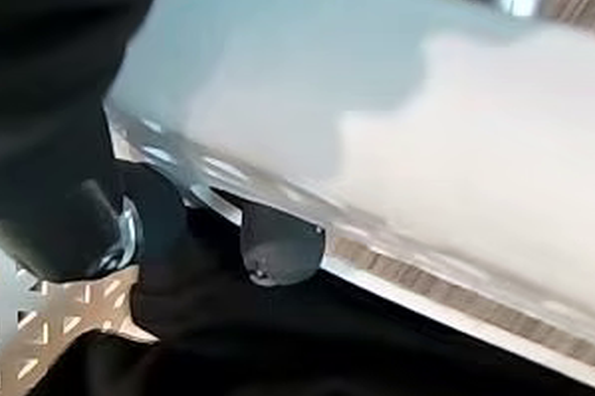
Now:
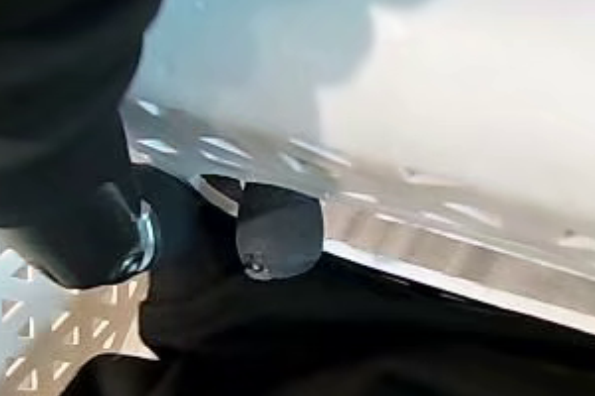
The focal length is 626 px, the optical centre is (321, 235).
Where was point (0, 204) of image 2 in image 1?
on the gripper
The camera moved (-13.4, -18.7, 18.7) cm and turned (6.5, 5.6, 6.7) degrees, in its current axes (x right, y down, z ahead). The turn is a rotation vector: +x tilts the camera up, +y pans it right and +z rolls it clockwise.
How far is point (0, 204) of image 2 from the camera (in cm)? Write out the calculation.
In image 1: it moves with the camera, so can't triangulate
Depth by eye: about 7.5 cm
